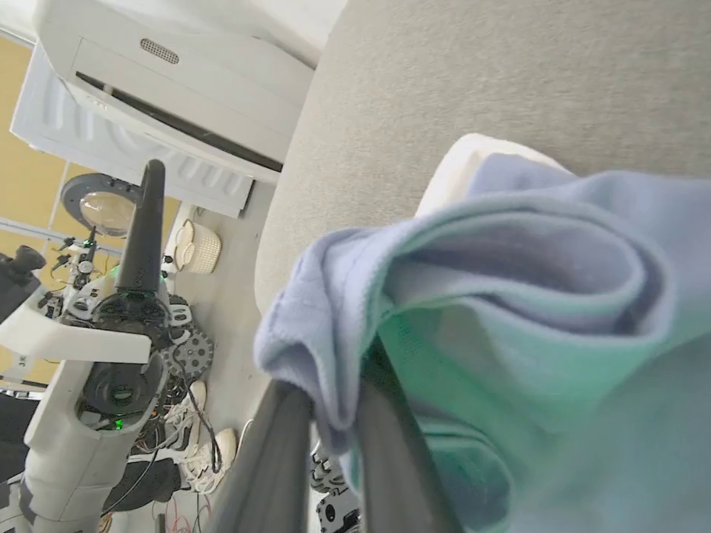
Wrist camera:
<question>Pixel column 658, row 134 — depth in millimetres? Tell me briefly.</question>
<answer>Approximately 165mm.</answer>
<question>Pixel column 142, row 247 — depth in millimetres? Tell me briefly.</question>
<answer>Approximately 226mm.</answer>
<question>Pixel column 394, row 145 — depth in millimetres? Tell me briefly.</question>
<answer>Approximately 309mm.</answer>
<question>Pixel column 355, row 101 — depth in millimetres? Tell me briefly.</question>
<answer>Approximately 379mm.</answer>
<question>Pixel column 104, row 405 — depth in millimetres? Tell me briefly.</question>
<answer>Approximately 236mm.</answer>
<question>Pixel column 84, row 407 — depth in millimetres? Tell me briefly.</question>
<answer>Approximately 245mm.</answer>
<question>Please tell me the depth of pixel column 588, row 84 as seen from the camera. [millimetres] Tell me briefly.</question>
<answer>About 195mm.</answer>
